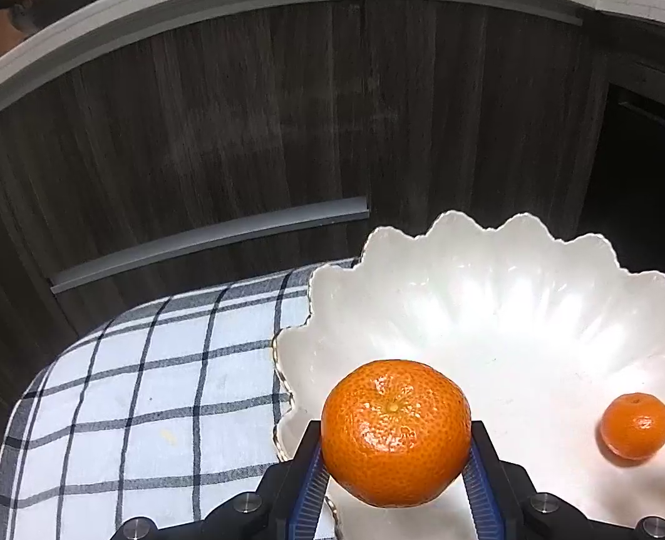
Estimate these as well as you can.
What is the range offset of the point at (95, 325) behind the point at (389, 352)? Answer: Around 372 millimetres.
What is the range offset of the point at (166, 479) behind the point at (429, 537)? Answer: Around 59 millimetres.
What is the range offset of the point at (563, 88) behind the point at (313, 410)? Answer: Around 319 millimetres.
